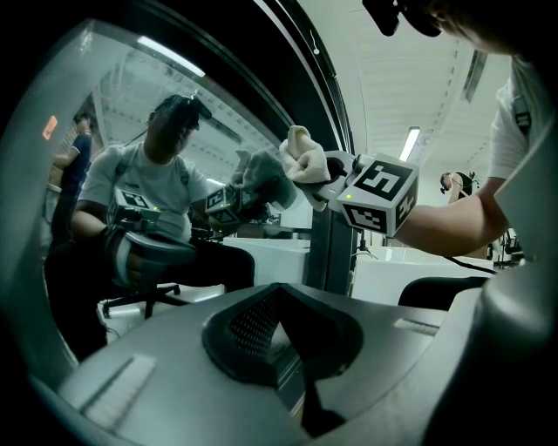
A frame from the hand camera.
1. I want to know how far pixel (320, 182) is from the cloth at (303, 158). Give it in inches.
About 1.9 inches
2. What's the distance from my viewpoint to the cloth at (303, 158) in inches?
About 6.5 inches
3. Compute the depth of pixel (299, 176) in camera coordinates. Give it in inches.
About 6.6 inches
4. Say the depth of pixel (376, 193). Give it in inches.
About 4.4 inches
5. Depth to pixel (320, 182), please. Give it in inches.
About 7.6 inches
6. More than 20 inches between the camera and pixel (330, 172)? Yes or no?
No
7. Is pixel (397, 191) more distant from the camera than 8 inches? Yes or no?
No
